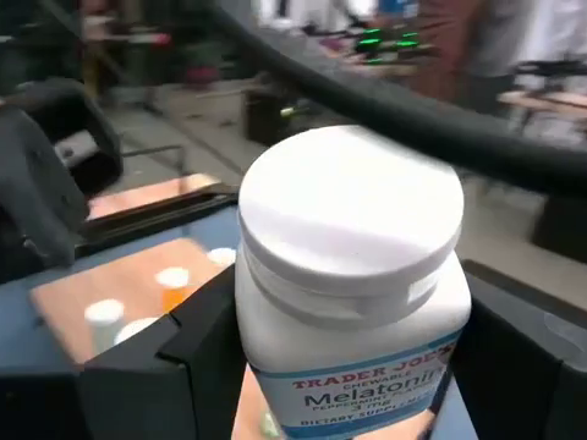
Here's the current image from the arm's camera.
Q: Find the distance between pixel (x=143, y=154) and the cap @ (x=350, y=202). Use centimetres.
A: 354.2 cm
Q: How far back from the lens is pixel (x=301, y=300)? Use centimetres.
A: 7.1 cm
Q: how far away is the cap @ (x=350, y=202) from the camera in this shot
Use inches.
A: 2.8 in
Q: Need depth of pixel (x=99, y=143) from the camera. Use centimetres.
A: 21.5 cm
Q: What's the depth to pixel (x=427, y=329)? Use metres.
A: 0.075 m
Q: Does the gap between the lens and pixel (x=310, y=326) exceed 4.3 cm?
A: yep
